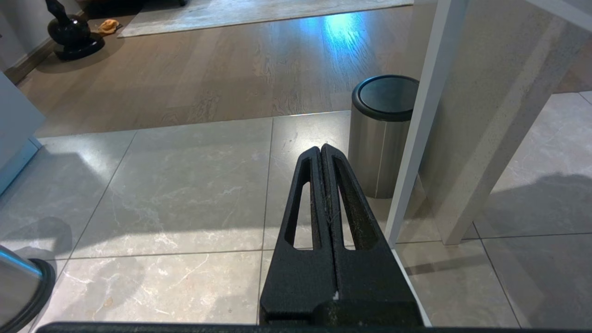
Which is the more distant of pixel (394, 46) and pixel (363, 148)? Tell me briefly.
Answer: Farther: pixel (394, 46)
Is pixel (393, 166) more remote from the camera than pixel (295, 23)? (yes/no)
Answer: no
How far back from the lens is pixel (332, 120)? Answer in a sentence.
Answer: The depth is 1.183 metres.
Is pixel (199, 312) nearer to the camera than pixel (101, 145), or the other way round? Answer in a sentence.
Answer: I'd say pixel (199, 312).
